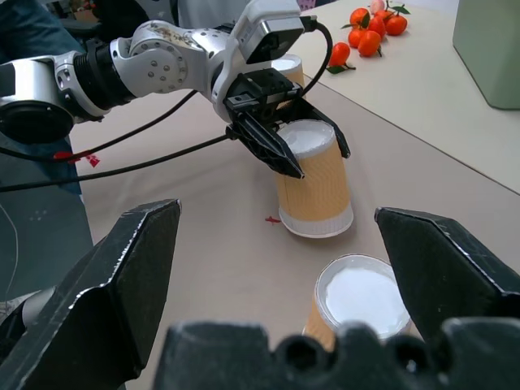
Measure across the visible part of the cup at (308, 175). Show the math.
Actual size ≈ 11.1 cm
Edges: (299, 120), (320, 237)
Size in pixels = √((320 - 299)² + (237 - 120)²) = 119 px
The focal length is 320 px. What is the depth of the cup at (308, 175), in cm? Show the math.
Depth = focal length × actual size / size in pixels = 320 × 11.1 / 119 = 29.8 cm
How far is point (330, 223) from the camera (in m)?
0.30
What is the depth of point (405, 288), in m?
0.09
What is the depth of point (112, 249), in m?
0.07
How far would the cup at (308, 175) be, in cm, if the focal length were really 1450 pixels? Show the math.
Depth = focal length × actual size / size in pixels = 1450 × 11.1 / 119 = 135.3 cm
